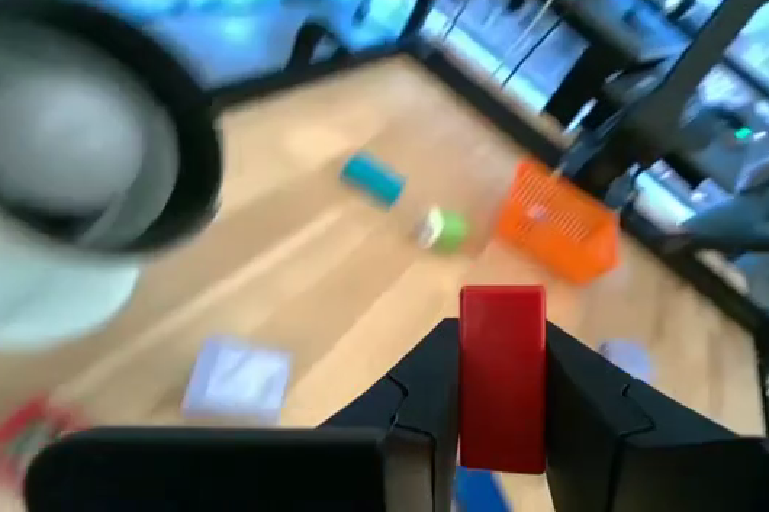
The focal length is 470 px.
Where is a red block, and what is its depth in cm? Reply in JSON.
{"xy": [504, 322], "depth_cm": 8.8}
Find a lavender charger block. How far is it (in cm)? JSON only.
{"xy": [238, 380], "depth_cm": 29.1}
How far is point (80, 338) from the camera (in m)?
0.287
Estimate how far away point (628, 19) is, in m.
1.131
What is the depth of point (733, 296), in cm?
76.3
